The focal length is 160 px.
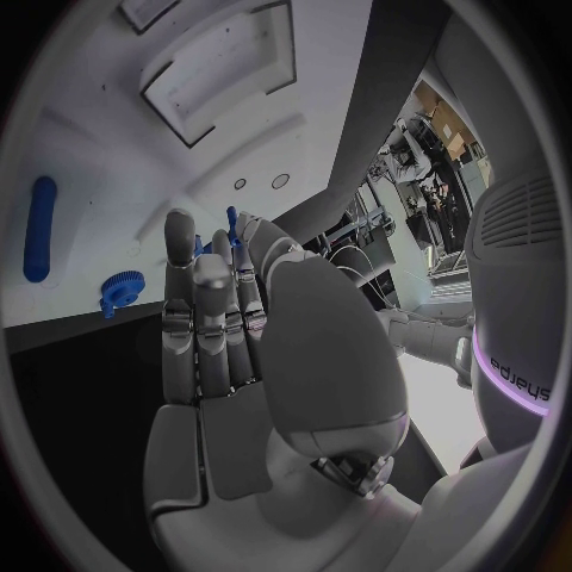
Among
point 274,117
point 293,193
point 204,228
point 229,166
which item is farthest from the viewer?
point 293,193

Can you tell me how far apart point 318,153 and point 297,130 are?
56 millimetres

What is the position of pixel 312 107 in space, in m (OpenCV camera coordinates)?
(0.025, -0.116, 0.099)

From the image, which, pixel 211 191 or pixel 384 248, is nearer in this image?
pixel 211 191

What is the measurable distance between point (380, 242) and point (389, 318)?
4.017ft

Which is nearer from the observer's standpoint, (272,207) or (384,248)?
(272,207)

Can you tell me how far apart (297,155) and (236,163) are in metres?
0.068

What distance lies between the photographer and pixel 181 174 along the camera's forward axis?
0.318 ft

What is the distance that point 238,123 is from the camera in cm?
8.5

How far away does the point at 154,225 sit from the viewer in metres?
0.118

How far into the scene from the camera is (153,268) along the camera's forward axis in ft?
0.573

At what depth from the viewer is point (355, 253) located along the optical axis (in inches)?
57.71

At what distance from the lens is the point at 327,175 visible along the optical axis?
0.222 meters

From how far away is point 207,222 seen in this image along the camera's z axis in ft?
0.551

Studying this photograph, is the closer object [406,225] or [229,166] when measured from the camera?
[229,166]

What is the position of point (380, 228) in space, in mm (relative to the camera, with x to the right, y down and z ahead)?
(970, -451, 1362)

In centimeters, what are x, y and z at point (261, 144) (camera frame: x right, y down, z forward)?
(-1.6, -9.1, 11.0)

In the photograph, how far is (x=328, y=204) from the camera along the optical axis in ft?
1.172

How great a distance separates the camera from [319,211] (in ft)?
1.226

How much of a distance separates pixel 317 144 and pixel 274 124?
67mm

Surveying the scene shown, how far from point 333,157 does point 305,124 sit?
89 mm

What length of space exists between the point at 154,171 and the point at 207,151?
0.131 feet

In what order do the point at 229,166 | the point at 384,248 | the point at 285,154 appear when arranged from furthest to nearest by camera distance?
the point at 384,248 > the point at 285,154 > the point at 229,166
